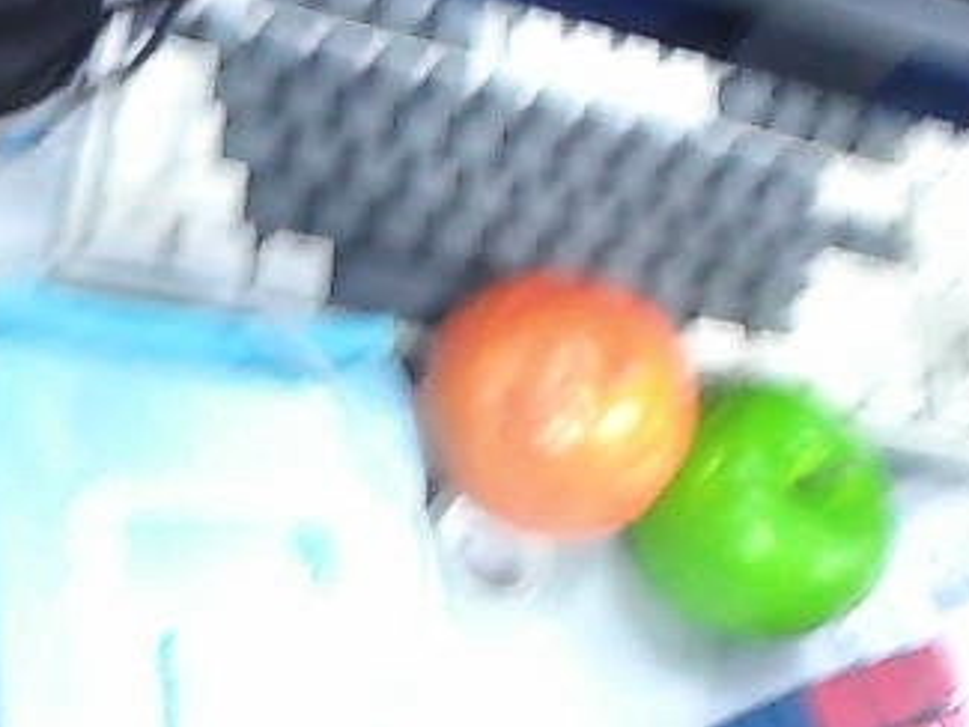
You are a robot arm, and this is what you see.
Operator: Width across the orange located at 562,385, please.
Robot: Approx. 7.4 centimeters.
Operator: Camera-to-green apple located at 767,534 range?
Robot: Approx. 38.9 centimeters.
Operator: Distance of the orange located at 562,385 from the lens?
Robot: Approx. 35.5 centimeters.
